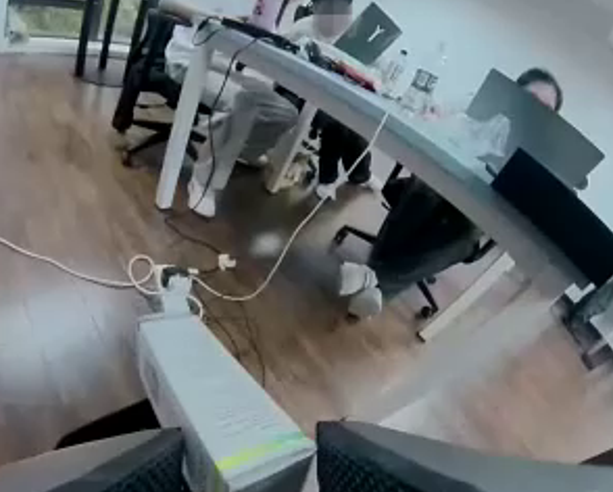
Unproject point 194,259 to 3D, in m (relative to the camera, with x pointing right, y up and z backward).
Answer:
(-0.418, -0.050, -1.134)

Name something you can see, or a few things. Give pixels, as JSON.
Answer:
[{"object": "small white carton", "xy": [215, 413]}]

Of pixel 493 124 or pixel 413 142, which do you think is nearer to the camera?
pixel 413 142

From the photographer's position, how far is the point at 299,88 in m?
0.737

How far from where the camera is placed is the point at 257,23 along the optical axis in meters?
0.829

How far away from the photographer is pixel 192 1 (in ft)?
3.168

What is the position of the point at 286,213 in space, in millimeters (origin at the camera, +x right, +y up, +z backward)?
(-104, 176, -1711)

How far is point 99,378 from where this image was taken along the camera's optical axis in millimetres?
651

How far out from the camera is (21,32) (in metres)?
1.786

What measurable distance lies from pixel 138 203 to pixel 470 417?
1758 millimetres

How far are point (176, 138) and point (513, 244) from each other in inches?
43.09

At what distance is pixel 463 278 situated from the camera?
232.4 cm

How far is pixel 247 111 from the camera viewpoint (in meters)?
1.181

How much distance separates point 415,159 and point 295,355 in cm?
73.9

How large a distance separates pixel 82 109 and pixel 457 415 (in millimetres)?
2634

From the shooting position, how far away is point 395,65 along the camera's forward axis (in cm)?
121.6

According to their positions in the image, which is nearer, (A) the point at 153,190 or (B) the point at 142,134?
(A) the point at 153,190

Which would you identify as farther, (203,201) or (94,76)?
(94,76)
